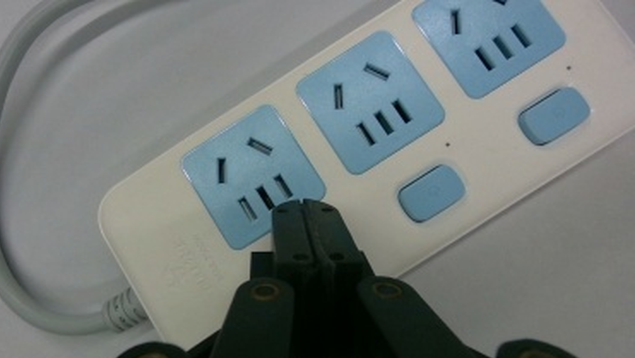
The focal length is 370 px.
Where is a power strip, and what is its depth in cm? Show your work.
Pixel: (353, 146)
Edge pixels: (313, 57), (436, 253)
Apparent size = √((436 − 313)² + (253 − 57)²) = 231 px
True size ≈ 7.0 cm
Distance from the camera = focal length × true size / apparent size = 370 × 7.0 / 231 = 11.2 cm
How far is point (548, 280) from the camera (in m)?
0.14
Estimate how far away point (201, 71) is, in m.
0.15
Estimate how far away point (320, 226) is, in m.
0.08
